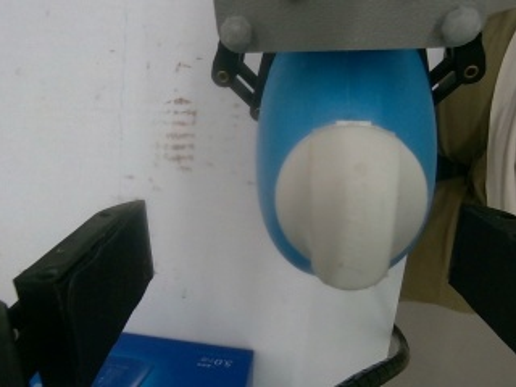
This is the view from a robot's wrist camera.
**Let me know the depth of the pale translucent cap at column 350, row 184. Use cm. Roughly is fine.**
6 centimetres.

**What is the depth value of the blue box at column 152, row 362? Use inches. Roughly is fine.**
14 inches.

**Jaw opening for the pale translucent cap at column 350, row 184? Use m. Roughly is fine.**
0.03 metres.

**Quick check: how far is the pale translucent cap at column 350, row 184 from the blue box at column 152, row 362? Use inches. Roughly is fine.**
14 inches.

